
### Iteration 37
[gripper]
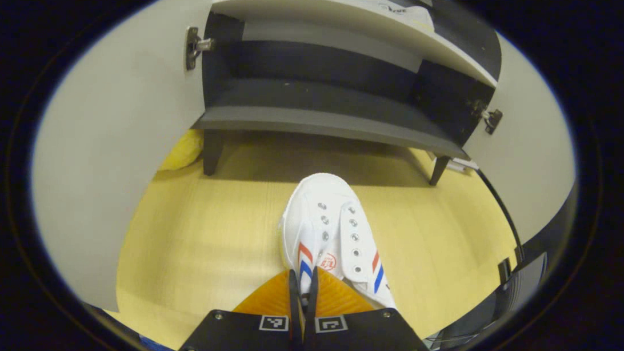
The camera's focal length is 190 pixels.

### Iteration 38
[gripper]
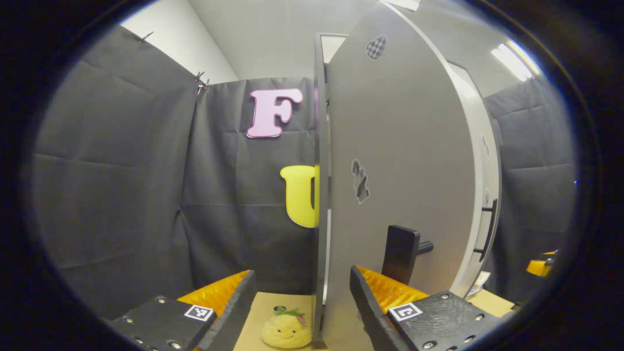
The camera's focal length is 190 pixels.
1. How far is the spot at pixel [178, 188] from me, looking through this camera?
Approximately 73.6 cm.
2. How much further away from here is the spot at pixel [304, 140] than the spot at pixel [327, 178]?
Approximately 53.6 cm.
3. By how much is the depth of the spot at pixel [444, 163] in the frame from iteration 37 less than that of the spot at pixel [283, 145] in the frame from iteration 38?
52.0 cm.
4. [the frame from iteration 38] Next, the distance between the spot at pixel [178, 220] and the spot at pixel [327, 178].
Approximately 82.0 cm.
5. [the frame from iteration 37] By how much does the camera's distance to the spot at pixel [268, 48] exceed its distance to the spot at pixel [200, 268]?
Approximately 12.8 cm.
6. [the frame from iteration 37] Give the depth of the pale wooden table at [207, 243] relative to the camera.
Approximately 21.9 cm.
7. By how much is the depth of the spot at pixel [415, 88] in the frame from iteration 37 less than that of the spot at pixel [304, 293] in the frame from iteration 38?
37.5 cm.
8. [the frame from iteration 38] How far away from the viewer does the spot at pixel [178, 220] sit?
Approximately 70.2 cm.
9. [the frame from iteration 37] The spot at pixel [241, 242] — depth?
Approximately 23.3 cm.
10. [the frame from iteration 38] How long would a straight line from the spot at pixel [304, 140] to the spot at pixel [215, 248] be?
Approximately 75.9 cm.
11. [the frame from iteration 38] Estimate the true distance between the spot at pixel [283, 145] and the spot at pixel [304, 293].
Approximately 89.2 cm.
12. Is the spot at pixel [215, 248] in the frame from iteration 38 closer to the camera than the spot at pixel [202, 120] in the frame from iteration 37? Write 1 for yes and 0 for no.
0
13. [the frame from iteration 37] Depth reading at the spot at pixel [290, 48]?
Approximately 32.3 cm.
